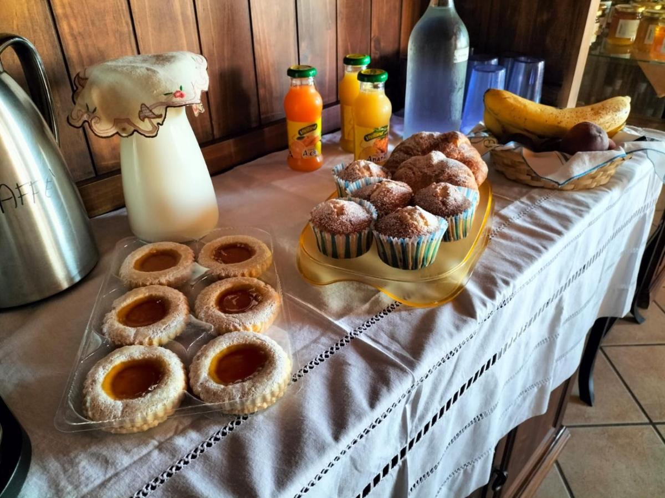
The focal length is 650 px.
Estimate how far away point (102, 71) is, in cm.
62.4
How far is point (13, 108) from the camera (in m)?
0.59
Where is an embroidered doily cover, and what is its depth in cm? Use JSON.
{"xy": [137, 92], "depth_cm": 62.4}
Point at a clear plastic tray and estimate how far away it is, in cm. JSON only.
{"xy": [178, 345], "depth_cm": 57.5}
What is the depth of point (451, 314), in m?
0.62
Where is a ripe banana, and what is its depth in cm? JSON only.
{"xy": [549, 117], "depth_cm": 89.4}
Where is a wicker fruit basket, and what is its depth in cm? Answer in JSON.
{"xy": [532, 179], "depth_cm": 83.1}
